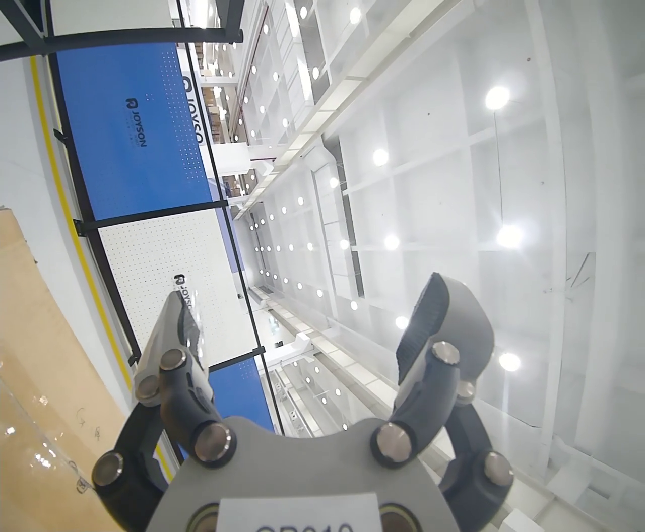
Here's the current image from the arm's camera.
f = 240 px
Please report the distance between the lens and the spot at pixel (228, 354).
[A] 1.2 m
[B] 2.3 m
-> [B]
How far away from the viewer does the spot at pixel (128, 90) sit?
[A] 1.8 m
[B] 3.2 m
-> [A]
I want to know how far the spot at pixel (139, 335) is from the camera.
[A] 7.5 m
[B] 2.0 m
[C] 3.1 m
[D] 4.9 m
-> [B]
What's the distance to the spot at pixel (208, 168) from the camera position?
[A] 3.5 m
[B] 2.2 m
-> [B]
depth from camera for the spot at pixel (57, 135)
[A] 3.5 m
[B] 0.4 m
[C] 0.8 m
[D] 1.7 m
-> [D]
